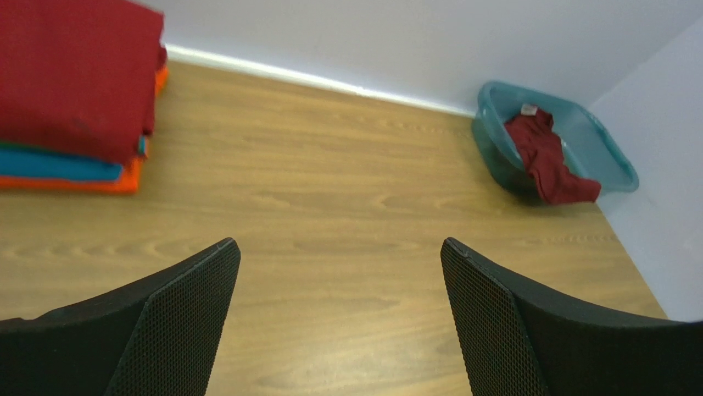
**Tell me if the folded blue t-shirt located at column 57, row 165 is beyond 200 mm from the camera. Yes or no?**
yes

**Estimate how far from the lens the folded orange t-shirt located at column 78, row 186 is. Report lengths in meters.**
0.368 m

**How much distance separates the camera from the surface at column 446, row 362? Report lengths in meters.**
0.435 m

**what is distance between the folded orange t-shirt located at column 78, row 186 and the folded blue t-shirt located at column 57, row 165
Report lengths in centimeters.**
3.6 cm

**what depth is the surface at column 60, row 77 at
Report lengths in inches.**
12.3 in

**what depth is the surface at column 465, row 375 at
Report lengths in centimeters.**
43.6 cm

